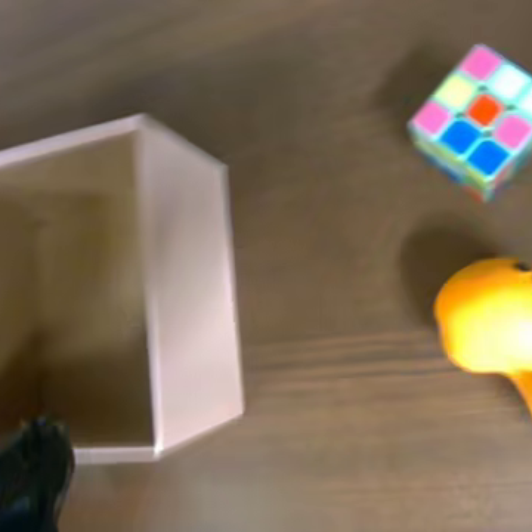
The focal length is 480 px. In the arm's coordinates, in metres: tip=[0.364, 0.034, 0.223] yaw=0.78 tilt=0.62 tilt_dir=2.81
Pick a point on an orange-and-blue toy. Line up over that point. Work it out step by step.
Orange-and-blue toy: pixel (517, 334)
Going straight down, the gripper lands at: (408, 359)
Offset right in the picture: about 0.059 m
Offset up in the picture: about 0.019 m
Picture right, in the arm's axes = (cos(yaw), sin(yaw)) = (cos(0.78), sin(0.78)) = (0.711, 0.703)
Picture up, in the arm's axes = (-sin(yaw), cos(yaw)) = (-0.703, 0.711)
Move = offset right * picture right + offset up * picture up = 0.059 * (0.711, 0.703) + 0.019 * (-0.703, 0.711) = (0.029, 0.055) m
New position = tip + move = (0.364, 0.034) + (0.029, 0.055) = (0.393, 0.089) m
Length of the move = sqrt(0.029^2 + 0.055^2) = 0.062 m
Lined up before the move (within 0.02 m)? 0.062 >= 0.02, so no
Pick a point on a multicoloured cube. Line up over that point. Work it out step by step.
Multicoloured cube: pixel (481, 123)
Going straight down, the gripper lands at: (408, 359)
Offset right in the picture: about 0.046 m
Offset up in the picture: about 0.130 m
Picture right, in the arm's axes = (cos(yaw), sin(yaw)) = (cos(0.78), sin(0.78)) = (0.711, 0.703)
Picture up, in the arm's axes = (-sin(yaw), cos(yaw)) = (-0.703, 0.711)
Move = offset right * picture right + offset up * picture up = 0.046 * (0.711, 0.703) + 0.130 * (-0.703, 0.711) = (-0.059, 0.125) m
New position = tip + move = (0.364, 0.034) + (-0.059, 0.125) = (0.305, 0.159) m
Length of the move = sqrt((-0.059)^2 + 0.125^2) = 0.138 m
Lined up before the move (within 0.02 m)? 0.138 >= 0.02, so no
